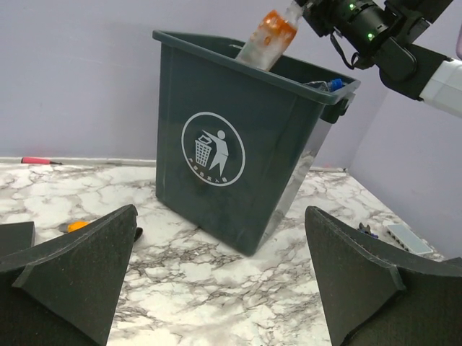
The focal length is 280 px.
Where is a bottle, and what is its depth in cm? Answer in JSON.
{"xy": [276, 32], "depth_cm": 43.8}
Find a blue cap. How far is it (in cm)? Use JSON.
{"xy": [336, 83], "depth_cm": 55.1}
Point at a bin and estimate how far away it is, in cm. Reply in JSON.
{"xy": [241, 135], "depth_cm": 43.9}
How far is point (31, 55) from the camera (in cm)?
56.7
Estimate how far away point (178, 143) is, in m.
0.518
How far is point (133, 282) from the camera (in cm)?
45.0
